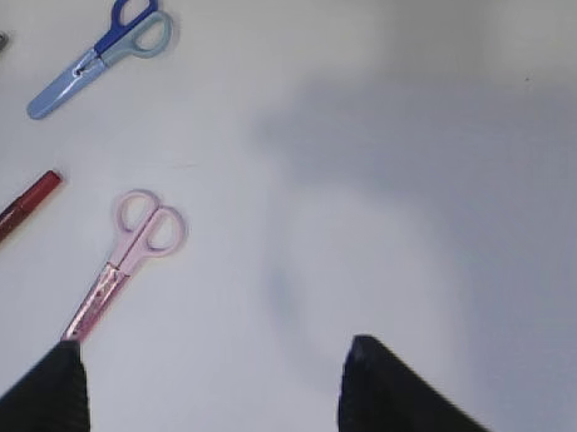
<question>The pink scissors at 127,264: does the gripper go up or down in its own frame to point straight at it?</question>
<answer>Down</answer>
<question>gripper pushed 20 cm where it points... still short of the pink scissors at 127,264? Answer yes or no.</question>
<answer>Yes</answer>
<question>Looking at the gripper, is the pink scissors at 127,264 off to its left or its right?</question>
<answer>Left</answer>
